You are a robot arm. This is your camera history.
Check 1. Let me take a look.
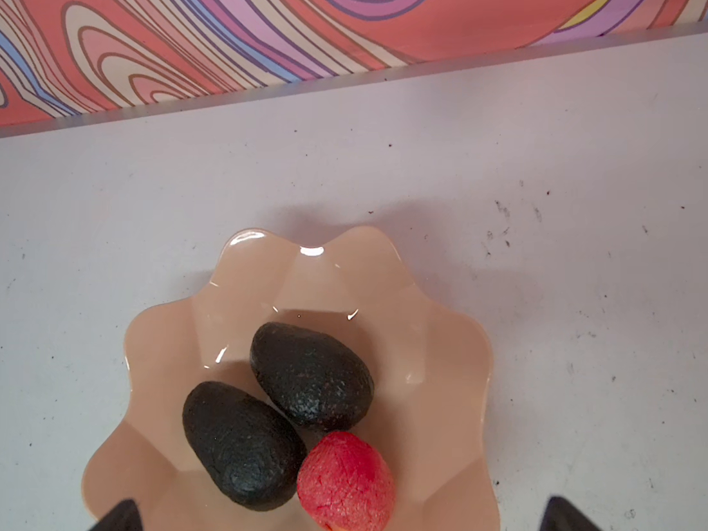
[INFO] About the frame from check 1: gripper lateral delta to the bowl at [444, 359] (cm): 6.9 to the right
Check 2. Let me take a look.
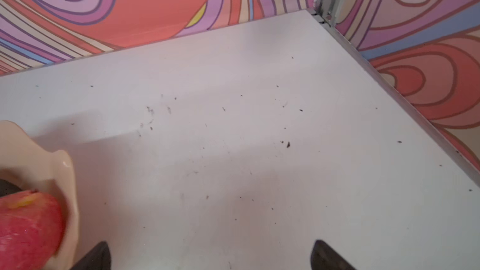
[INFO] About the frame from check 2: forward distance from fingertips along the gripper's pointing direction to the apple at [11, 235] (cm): 3.8
